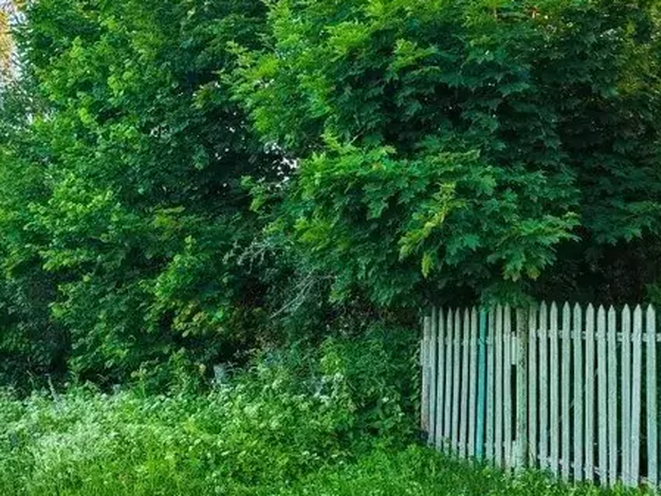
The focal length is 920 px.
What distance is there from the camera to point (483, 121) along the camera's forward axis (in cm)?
823

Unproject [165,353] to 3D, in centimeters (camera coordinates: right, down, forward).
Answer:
(-244, 156, 1353)

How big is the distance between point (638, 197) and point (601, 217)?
0.58m

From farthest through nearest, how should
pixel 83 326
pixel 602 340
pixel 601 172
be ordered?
1. pixel 83 326
2. pixel 601 172
3. pixel 602 340

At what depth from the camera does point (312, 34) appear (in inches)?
353

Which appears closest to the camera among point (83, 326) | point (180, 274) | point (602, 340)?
point (602, 340)

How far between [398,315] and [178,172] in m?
4.27

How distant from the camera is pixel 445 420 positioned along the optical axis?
922cm

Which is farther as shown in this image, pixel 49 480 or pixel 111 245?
pixel 111 245

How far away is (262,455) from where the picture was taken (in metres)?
8.50

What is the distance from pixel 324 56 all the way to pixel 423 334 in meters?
3.13

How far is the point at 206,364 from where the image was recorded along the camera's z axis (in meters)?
13.1

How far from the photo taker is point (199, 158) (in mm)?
13063

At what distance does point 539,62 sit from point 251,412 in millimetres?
4388

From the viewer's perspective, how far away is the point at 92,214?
13339mm

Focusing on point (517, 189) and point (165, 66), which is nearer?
point (517, 189)

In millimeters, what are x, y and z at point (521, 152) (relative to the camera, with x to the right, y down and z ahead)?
(1749, -876, 8472)

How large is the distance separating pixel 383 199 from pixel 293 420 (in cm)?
258

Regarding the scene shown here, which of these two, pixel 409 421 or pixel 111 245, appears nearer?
pixel 409 421

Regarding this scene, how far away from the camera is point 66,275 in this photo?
16165 millimetres

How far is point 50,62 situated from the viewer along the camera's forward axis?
1773cm

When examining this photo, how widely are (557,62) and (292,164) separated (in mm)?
4579

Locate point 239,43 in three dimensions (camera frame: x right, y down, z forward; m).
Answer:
(-1.24, -2.78, 12.54)
